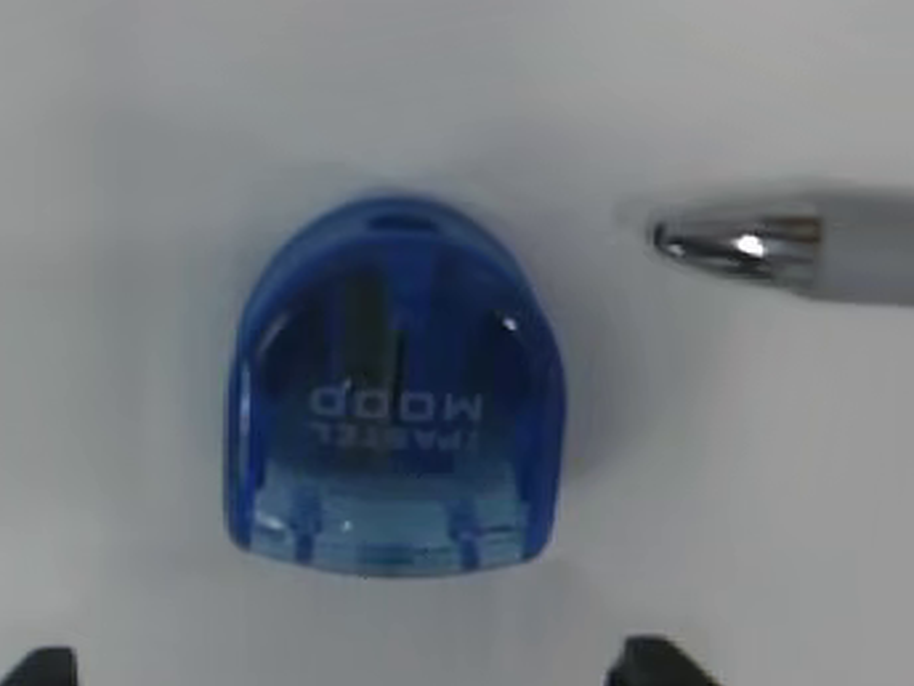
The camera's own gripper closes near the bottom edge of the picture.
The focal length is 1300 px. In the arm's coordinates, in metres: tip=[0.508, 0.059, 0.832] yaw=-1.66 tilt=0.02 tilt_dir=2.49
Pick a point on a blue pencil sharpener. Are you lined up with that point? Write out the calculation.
Blue pencil sharpener: at (399, 408)
Where the gripper would land: (337, 559)
Offset right in the image ≈ 0.006 m
Offset up in the image ≈ 0.018 m
Image right, in the arm's axes = (cos(yaw), sin(yaw)) = (cos(-1.66), sin(-1.66)) = (-0.089, -0.996)
Image up, in the arm's axes = (-sin(yaw), cos(yaw)) = (0.996, -0.089)
Move = offset right × image right + offset up × image up = 0.006 × (-0.089, -0.996) + 0.018 × (0.996, -0.089) = (0.017, -0.008) m
Goal = tip + move = (0.508, 0.059) + (0.017, -0.008) = (0.525, 0.051) m
Length of the move = √(0.017² + (-0.008)²) = 0.019 m
Lined up (within 0.02 m)? 0.019 < 0.02, so yes
